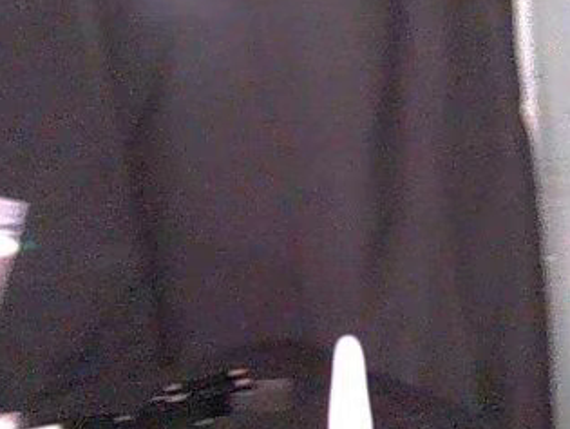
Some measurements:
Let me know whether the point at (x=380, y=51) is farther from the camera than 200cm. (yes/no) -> No.
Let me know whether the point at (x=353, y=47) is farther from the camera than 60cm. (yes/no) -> Yes.
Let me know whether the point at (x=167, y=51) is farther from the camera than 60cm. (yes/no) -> Yes.
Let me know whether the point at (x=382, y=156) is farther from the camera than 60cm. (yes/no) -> Yes.
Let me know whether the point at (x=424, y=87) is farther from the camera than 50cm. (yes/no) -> Yes.
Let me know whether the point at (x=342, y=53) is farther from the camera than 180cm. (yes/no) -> No.
